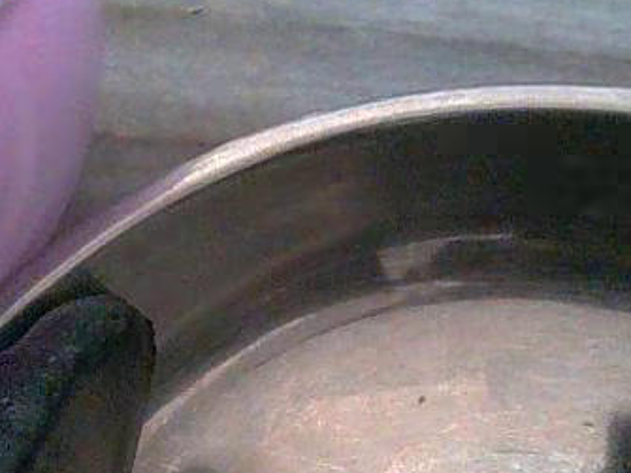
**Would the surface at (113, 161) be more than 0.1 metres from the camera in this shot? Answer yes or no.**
Yes

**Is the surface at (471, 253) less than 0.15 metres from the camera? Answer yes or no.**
Yes

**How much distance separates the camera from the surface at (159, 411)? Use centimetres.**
In this image, the depth of the surface at (159, 411) is roughly 11.2 centimetres.

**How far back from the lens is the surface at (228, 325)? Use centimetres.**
The camera is separated from the surface at (228, 325) by 11.5 centimetres.

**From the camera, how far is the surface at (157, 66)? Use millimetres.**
Measured from the camera, the surface at (157, 66) is 177 millimetres away.

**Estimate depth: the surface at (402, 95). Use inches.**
The distance between the lens and the surface at (402, 95) is 6.3 inches.

